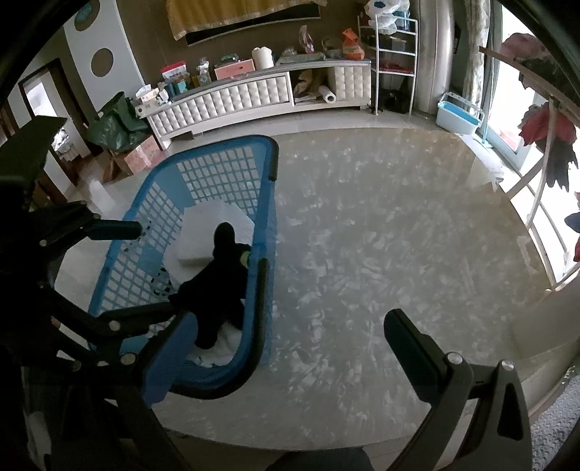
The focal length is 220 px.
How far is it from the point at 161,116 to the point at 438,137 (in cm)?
176.1

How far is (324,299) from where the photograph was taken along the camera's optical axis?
10.20 inches

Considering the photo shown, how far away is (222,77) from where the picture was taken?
111.0 centimetres

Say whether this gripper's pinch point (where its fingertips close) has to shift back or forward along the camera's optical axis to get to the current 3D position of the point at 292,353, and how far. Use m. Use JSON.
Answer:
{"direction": "forward", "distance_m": 0.099}

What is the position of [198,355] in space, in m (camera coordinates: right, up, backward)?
(-0.105, -0.123, -0.214)

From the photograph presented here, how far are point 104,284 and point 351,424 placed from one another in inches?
11.44

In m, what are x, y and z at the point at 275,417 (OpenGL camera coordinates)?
(-0.017, -0.185, -0.187)

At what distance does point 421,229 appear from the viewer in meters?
0.29

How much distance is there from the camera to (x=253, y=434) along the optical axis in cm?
17.7

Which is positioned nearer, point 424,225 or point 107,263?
point 107,263

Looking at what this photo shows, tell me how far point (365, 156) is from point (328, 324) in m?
0.33

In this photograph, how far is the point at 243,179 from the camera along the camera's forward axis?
0.29 metres

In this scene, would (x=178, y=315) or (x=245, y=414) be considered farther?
(x=245, y=414)

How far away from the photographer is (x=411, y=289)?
0.25 m

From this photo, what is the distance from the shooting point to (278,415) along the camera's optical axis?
18.9 centimetres

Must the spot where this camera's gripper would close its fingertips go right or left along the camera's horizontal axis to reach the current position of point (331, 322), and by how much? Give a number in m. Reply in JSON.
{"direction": "right", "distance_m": 0.045}

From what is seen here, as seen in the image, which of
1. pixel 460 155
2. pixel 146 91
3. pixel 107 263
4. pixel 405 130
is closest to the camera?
pixel 107 263

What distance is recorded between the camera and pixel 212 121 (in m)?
1.39

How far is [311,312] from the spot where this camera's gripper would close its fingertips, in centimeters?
13.1

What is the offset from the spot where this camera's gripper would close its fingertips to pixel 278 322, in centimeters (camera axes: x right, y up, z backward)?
(-1.7, -5.3, -12.2)

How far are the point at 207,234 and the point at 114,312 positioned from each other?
16.8 centimetres

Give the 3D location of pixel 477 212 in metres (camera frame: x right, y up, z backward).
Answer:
(0.337, 0.062, -0.294)

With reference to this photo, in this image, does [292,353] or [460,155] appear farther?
[460,155]

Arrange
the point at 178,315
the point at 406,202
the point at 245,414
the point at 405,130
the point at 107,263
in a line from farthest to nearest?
1. the point at 405,130
2. the point at 406,202
3. the point at 245,414
4. the point at 107,263
5. the point at 178,315

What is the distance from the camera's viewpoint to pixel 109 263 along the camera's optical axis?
17.1 cm

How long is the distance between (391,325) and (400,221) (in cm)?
25.5

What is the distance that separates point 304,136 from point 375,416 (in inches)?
20.88
